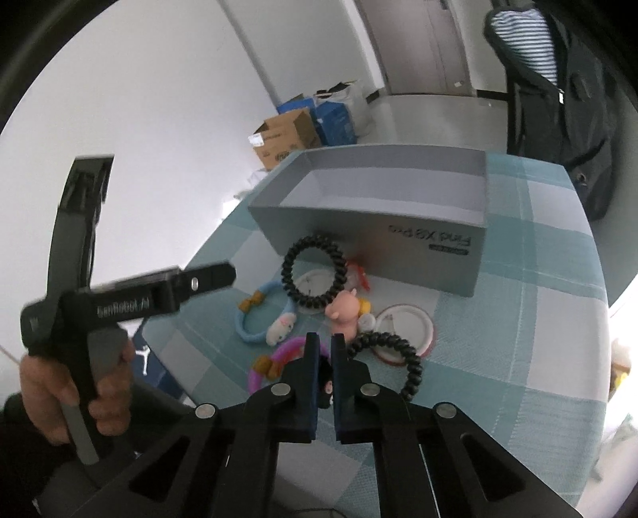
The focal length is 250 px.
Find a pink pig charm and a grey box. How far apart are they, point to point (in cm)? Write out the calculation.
Pink pig charm: at (342, 312), depth: about 15.2 cm
Grey box: at (426, 242), depth: about 13.0 cm
Difference across the image: about 6.3 cm
Depth difference = 15.2 - 13.0 = 2.2 cm
Distance = sqrt(difference across the image^2 + depth difference^2) = sqrt(6.3^2 + 2.2^2) = 6.7 cm
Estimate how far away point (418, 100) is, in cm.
158.5
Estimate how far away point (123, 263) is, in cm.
73.8
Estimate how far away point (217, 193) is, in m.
1.004
